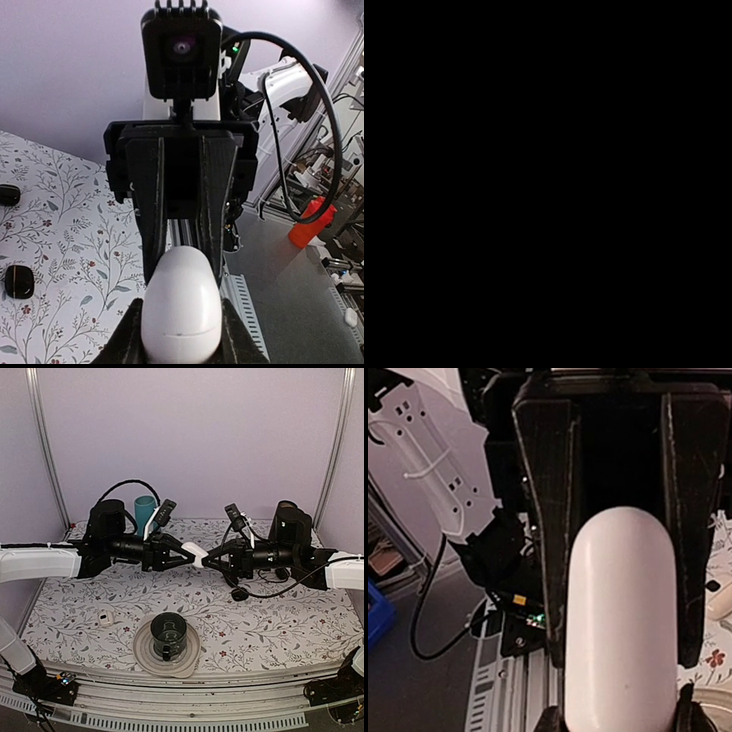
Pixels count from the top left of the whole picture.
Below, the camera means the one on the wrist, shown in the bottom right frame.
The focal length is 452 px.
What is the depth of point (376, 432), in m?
0.435
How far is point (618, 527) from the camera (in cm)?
9.9
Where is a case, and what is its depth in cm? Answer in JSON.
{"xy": [618, 641], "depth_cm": 8.6}
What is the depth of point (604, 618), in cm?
8.8
